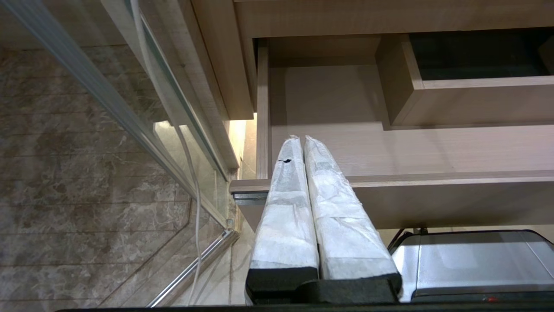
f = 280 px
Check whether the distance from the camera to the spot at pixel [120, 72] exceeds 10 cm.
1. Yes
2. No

1. Yes

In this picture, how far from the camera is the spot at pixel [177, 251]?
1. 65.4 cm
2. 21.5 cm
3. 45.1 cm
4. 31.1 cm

1. 65.4 cm

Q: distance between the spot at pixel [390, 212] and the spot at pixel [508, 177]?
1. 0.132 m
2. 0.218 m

1. 0.132 m

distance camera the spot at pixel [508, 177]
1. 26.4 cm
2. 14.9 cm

1. 26.4 cm

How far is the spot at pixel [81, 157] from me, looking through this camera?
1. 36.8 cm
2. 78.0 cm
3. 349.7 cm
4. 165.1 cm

2. 78.0 cm

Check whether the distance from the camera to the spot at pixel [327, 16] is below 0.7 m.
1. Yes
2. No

1. Yes

